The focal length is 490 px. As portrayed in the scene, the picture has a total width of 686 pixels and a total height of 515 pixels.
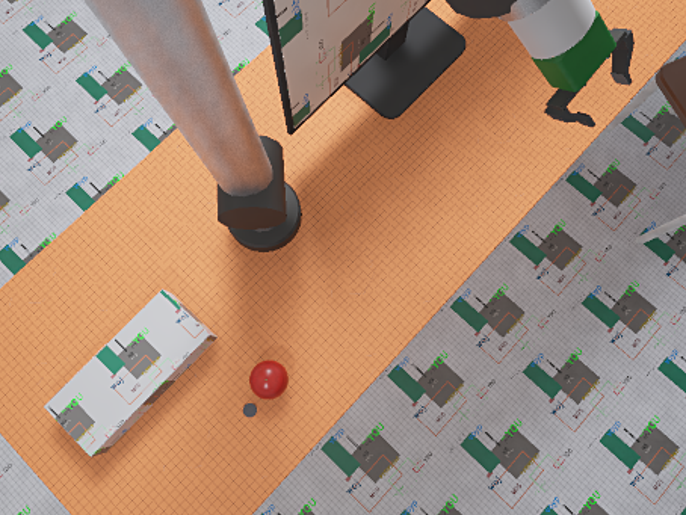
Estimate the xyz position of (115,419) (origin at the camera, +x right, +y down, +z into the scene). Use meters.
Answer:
(-0.335, 0.238, 0.709)

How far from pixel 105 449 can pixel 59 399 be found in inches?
3.95

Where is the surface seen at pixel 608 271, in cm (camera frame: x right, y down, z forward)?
(92.4, 5.0, 174.2)

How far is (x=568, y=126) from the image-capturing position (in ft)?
2.937

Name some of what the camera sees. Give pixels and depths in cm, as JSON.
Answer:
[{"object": "monitor", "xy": [349, 24], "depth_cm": 68.9}, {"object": "box", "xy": [130, 373], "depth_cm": 72.5}]

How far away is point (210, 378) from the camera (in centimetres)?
77.6

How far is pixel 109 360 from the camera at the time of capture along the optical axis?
2.393 feet

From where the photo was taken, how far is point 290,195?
32.17 inches

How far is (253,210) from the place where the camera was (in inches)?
25.97

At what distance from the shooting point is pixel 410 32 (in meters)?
0.925

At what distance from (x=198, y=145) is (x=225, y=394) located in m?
0.423

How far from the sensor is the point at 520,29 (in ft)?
1.578

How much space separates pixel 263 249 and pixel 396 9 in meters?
0.425

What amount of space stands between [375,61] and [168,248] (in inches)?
19.56

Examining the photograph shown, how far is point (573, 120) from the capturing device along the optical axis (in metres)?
0.546
